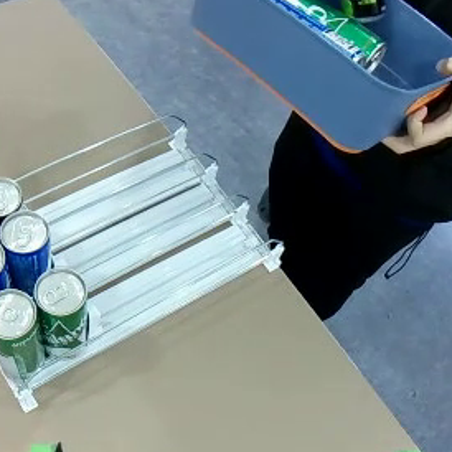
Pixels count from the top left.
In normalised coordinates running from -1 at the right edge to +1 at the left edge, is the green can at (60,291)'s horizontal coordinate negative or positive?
Positive

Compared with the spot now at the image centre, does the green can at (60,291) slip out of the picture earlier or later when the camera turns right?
Earlier

